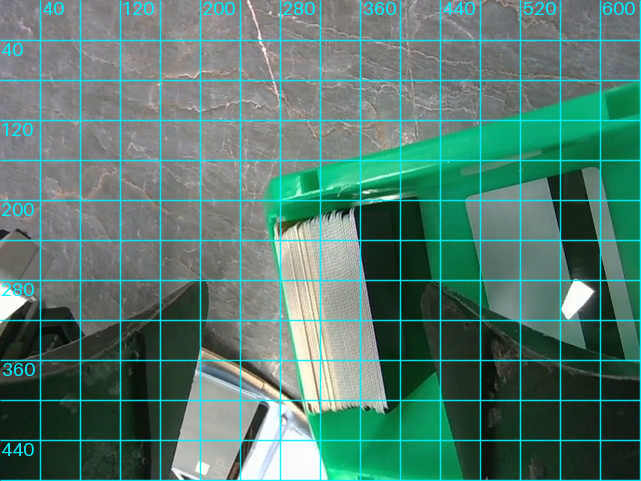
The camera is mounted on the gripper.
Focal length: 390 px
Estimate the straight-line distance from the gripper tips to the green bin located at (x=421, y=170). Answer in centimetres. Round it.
I'd put it at 6 centimeters.
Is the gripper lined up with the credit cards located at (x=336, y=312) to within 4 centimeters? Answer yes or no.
Yes.
